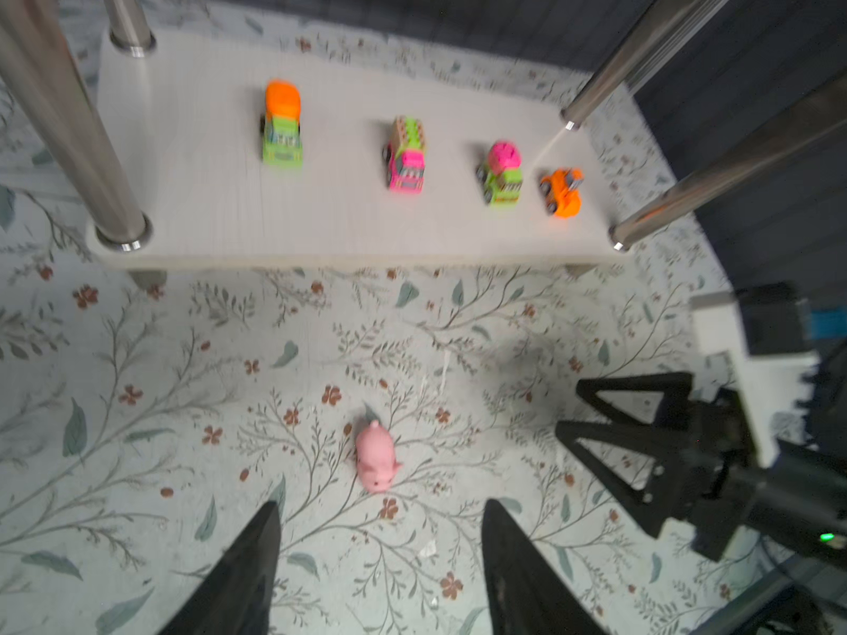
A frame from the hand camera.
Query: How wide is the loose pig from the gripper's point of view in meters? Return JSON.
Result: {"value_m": 0.030}
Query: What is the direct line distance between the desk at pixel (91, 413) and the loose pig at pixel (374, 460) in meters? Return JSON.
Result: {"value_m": 0.200}
